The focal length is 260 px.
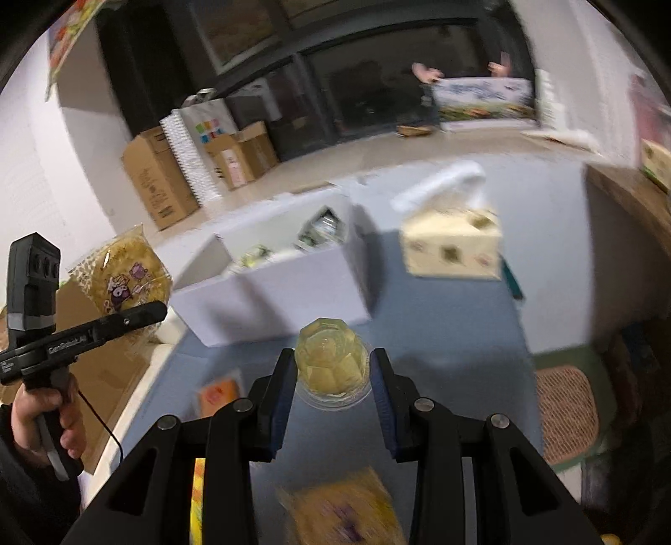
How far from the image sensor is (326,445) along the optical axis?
217 millimetres

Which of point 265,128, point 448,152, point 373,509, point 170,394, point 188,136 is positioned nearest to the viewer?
point 373,509

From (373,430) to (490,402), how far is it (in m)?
0.11

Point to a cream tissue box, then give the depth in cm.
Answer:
[453,247], 29.8 cm

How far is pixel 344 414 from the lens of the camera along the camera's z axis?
0.24 m

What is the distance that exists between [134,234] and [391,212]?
1.377 feet

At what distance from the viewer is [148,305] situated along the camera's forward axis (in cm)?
17.9

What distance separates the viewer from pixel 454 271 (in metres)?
0.32

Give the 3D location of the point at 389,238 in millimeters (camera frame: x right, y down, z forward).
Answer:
(108, -94, 467)

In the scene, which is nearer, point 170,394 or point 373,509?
point 373,509

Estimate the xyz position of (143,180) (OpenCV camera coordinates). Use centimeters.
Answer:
(-72.9, -42.2, 74.2)

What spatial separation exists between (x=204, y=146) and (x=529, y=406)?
3.505ft

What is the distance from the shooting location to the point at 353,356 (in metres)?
0.11

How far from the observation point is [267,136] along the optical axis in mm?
893

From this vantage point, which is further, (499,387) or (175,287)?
(175,287)

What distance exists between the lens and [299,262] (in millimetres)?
279

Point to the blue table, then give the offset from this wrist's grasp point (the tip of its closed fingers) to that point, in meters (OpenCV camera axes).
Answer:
[461,336], offset (0.145, 0.015, 0.130)

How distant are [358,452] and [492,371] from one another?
152 mm

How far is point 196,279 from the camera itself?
0.41m
